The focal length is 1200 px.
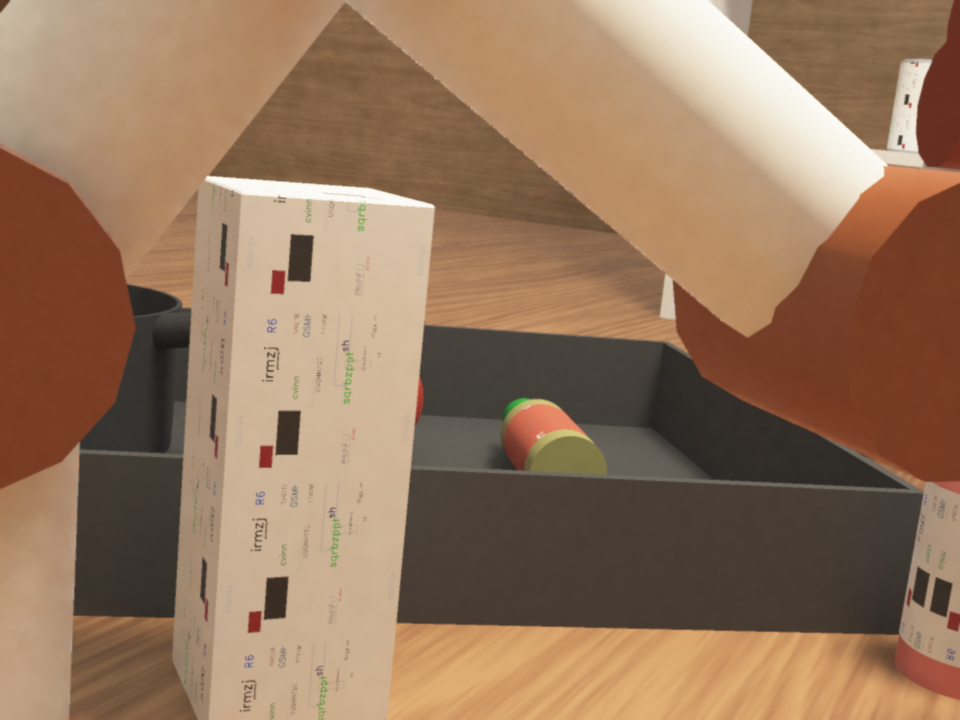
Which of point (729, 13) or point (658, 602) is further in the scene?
point (729, 13)

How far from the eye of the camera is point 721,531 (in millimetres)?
578

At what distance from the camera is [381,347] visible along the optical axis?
1.419 ft

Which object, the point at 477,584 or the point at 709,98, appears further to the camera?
the point at 477,584

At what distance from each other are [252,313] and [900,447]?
0.215 metres

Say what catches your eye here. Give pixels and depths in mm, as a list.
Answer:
- bottle (547, 440): 733 mm

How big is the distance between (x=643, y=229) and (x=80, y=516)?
1.025 feet

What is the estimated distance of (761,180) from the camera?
12.19 inches

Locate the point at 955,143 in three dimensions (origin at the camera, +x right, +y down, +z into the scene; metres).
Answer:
(0.286, -0.130, 0.720)

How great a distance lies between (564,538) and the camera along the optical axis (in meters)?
0.565

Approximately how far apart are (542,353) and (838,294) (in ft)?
2.148

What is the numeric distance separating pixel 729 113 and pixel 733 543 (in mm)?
318

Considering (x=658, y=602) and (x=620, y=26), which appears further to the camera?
(x=658, y=602)

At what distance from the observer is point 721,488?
0.573 meters

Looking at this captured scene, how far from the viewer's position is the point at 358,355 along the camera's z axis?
429mm

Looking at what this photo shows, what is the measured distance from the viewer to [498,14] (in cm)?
29.7

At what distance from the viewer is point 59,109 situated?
0.277 meters

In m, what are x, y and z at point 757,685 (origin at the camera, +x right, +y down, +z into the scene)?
(0.123, 0.145, 0.532)
